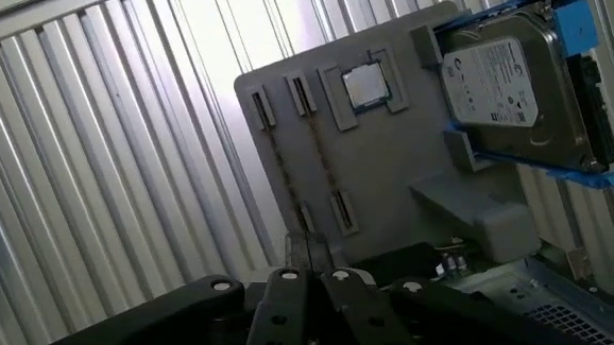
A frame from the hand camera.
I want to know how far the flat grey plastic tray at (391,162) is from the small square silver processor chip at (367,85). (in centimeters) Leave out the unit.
7.3
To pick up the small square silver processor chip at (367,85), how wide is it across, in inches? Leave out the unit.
1.3
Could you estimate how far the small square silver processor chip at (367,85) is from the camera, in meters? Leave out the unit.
0.352
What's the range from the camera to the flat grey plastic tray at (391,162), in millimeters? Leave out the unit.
370
